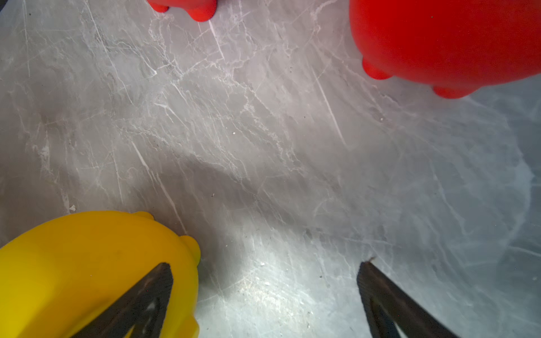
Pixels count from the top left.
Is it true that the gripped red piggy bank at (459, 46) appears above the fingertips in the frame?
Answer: Yes
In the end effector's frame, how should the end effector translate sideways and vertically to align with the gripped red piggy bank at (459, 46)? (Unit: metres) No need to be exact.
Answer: Right by 0.08 metres; up by 0.09 metres
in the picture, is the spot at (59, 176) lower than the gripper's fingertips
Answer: No
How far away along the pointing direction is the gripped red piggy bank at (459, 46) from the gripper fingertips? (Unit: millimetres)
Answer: Around 30 millimetres
